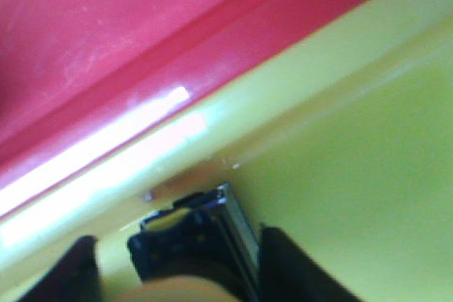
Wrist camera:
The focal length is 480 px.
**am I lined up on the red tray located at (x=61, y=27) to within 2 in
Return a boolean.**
False

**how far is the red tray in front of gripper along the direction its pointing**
2.5 in.

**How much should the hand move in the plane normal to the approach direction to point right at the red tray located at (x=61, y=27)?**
Left by 1.5 in / up by 2.0 in.

